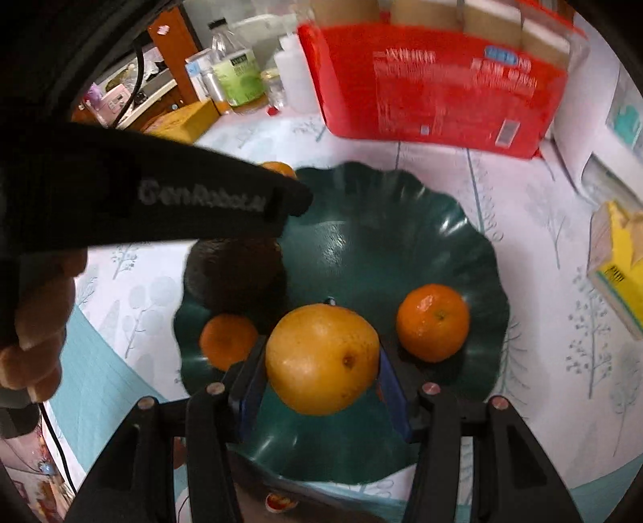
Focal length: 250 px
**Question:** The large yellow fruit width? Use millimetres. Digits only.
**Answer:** 47

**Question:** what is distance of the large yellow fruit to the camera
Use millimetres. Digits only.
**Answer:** 85

